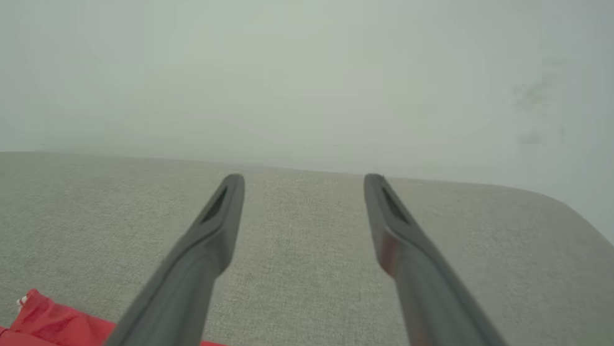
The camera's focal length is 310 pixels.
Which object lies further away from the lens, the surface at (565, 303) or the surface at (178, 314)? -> The surface at (565, 303)
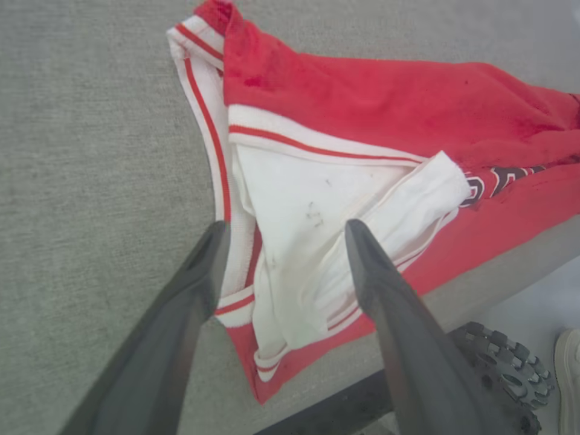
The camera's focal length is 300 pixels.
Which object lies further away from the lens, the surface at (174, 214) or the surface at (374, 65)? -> The surface at (374, 65)
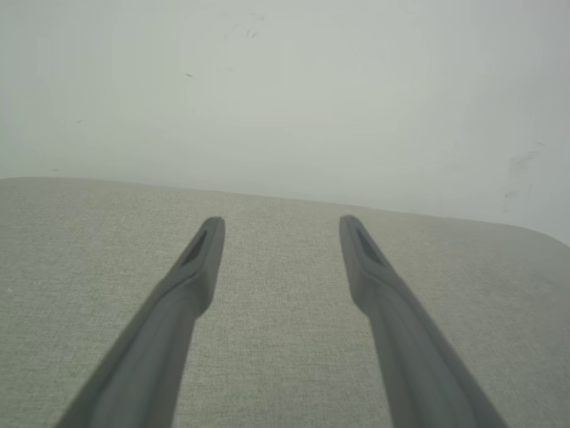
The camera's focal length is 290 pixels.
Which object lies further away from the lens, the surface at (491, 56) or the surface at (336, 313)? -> The surface at (491, 56)
